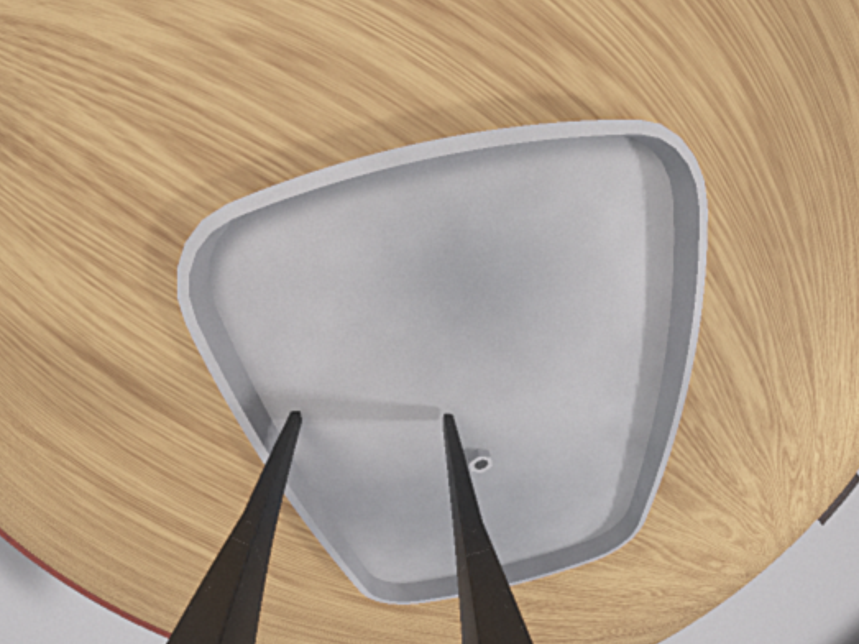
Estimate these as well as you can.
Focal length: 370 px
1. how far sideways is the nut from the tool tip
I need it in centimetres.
right 5 centimetres
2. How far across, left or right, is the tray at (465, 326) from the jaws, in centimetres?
right 3 centimetres
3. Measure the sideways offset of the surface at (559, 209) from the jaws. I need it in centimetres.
right 6 centimetres
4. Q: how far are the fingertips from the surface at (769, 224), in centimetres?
~21 centimetres
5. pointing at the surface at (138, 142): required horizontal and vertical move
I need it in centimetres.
left 8 centimetres, up 11 centimetres
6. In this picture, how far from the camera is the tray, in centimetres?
~13 centimetres
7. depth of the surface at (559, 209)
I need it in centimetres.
~11 centimetres
